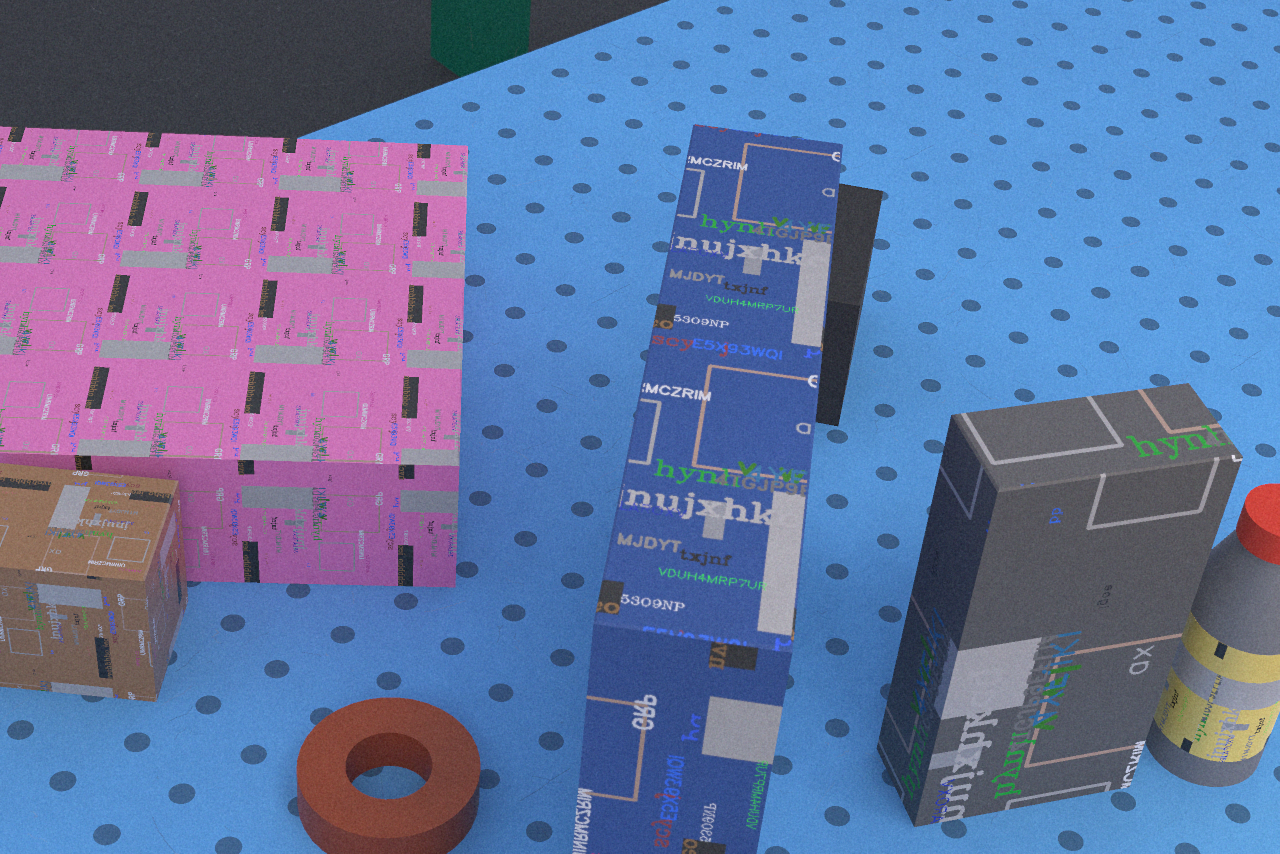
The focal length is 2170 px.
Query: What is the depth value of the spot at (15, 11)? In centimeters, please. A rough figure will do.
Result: 262 centimeters
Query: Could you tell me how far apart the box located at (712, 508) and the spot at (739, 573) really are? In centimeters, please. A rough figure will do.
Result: 3 centimeters
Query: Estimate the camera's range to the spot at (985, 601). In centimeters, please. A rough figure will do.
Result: 74 centimeters
